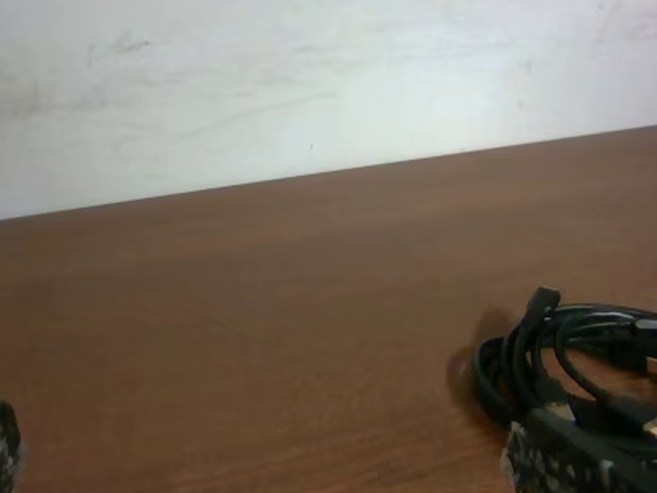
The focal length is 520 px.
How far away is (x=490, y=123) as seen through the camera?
2.170ft

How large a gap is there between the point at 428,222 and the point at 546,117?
0.271 metres

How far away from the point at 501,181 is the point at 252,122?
0.285m

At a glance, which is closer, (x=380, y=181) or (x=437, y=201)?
(x=437, y=201)

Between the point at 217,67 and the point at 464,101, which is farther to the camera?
the point at 464,101

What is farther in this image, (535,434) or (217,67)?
(217,67)

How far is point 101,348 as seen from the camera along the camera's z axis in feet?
1.219

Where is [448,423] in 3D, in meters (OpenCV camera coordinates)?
(0.069, 0.103, 0.307)

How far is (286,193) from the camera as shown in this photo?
59.1 cm

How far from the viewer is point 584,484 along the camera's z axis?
0.081 metres

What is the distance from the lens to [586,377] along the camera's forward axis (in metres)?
0.303

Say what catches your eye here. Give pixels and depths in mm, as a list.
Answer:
- white wall (243, 72): 563 mm

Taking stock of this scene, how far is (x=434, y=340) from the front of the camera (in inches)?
14.51

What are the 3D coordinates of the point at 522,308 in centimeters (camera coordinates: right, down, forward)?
(14.1, 4.6, 39.5)

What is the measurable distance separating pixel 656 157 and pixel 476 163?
197 millimetres

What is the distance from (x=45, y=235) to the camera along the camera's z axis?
53.6cm

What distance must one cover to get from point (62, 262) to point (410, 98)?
42.6cm

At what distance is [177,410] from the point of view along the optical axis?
0.319 m
